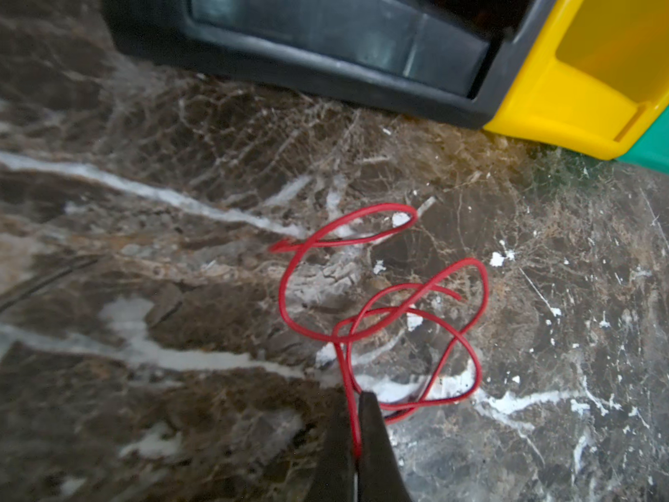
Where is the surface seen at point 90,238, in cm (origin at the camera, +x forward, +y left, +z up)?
(8.0, 6.5, 0.3)

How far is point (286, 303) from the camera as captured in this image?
97 mm

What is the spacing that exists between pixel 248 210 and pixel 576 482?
0.704 ft

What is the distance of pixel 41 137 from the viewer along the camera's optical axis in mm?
79

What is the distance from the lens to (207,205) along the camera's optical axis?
0.092m

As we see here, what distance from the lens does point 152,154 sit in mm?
88

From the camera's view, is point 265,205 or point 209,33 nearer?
point 209,33

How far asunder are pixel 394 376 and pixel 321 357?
0.032 metres

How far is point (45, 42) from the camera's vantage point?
8.2 cm

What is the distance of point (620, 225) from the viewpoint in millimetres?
208

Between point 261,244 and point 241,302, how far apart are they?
19 millimetres

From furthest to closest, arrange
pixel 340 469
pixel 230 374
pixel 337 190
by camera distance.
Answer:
pixel 337 190 → pixel 230 374 → pixel 340 469

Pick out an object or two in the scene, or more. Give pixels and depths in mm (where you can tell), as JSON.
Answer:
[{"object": "red wire", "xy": [338, 337]}, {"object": "table", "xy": [130, 260], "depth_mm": 82}, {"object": "black bin", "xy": [260, 57], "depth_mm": 73}]

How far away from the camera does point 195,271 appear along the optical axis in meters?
0.088

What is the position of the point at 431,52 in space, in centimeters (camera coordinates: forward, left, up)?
(8.7, -3.1, 5.9)

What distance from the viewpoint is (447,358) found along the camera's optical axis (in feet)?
0.399

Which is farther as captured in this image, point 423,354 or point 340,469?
point 423,354

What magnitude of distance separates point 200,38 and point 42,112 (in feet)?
0.162
